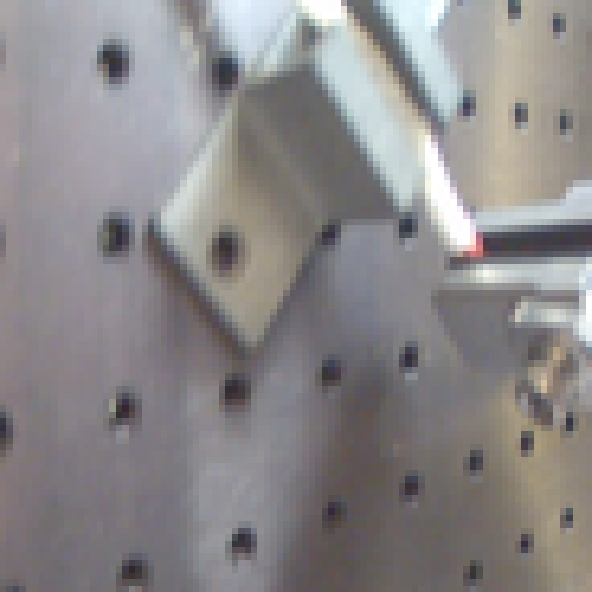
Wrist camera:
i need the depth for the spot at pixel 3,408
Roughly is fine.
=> Approx. 0.11 meters.
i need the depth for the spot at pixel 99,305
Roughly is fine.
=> Approx. 0.12 meters.
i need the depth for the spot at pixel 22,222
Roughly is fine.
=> Approx. 0.11 meters.
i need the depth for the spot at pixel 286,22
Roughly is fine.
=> Approx. 0.14 meters.
